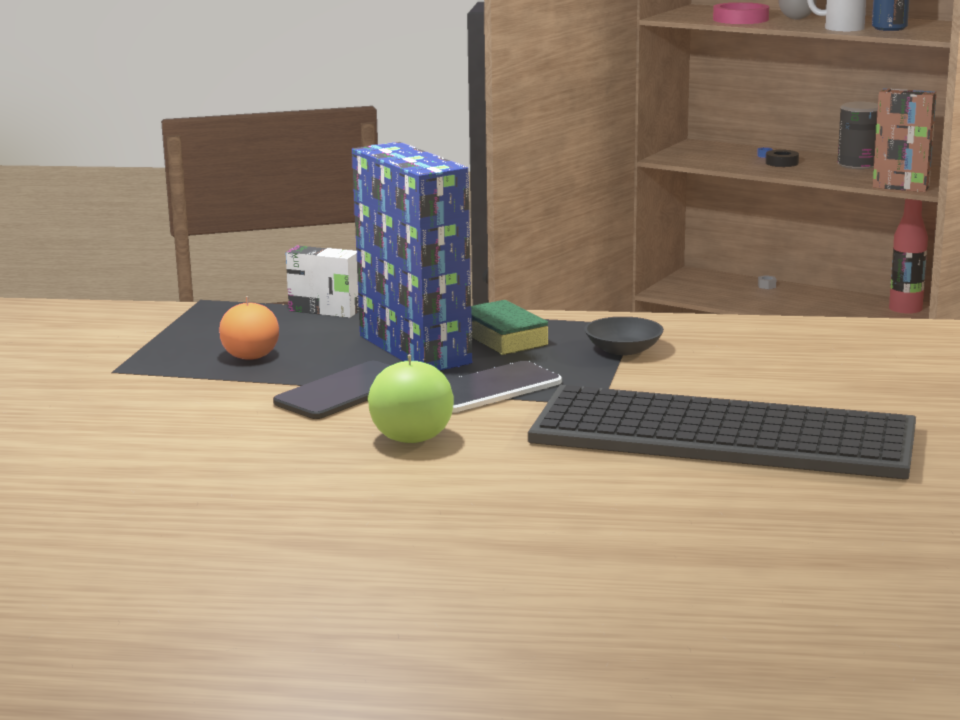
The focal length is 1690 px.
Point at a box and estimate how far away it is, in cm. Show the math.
Position in the image: (322, 281)
Edges: (287, 278), (357, 284)
Apparent size = √((357 - 287)² + (284 - 278)²) = 70 px
Actual size ≈ 8.8 cm
Depth = focal length · actual size / apparent size = 1690 · 8.8 / 70 = 212.5 cm
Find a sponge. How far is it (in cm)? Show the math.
Position in the image: (507, 327)
Edges: (472, 327), (547, 327)
Apparent size = 547 - 472 = 75 px
Actual size ≈ 8.6 cm
Depth = focal length · actual size / apparent size = 1690 · 8.6 / 75 = 193.8 cm
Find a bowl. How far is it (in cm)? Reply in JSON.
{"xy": [624, 334], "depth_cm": 190.1}
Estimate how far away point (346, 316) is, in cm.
199.6
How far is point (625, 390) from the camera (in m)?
1.710
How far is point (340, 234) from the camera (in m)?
5.604
